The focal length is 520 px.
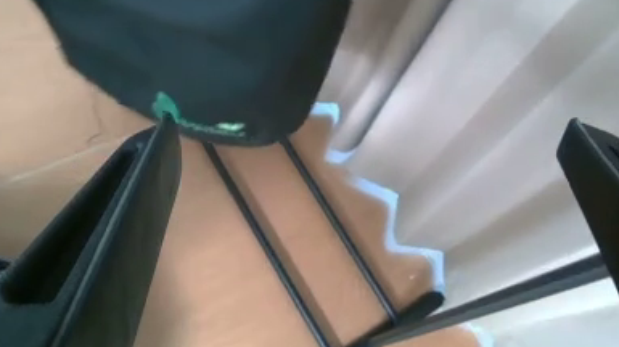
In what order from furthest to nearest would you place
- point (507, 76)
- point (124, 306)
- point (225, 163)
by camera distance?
point (225, 163) → point (507, 76) → point (124, 306)

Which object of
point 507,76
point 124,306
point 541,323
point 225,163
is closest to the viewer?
point 124,306

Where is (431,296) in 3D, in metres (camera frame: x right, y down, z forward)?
(0.273, 0.274, 1.154)

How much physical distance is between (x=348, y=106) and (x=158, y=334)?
60.6 cm

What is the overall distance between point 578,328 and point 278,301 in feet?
1.896

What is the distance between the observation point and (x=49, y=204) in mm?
1099

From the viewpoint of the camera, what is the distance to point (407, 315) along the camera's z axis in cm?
112.7

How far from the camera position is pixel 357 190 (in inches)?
49.34

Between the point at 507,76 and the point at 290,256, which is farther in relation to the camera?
the point at 290,256

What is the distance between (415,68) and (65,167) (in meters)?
0.775

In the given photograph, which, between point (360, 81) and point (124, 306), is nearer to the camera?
point (124, 306)

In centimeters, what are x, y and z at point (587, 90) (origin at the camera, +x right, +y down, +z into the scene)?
(32.9, -9.8, 59.6)

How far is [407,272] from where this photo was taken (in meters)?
1.196

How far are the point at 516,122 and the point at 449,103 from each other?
185mm

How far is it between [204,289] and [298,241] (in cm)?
22.5

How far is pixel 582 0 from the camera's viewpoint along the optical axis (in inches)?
22.21

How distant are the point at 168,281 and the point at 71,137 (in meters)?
0.388

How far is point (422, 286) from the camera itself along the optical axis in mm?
1188

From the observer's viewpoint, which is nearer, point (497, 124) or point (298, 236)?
point (497, 124)

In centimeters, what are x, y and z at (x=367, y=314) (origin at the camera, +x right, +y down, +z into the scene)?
(12.8, 30.7, 114.0)

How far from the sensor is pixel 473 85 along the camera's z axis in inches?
31.61

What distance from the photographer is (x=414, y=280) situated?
1192 millimetres

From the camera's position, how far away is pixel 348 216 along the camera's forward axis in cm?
122.2
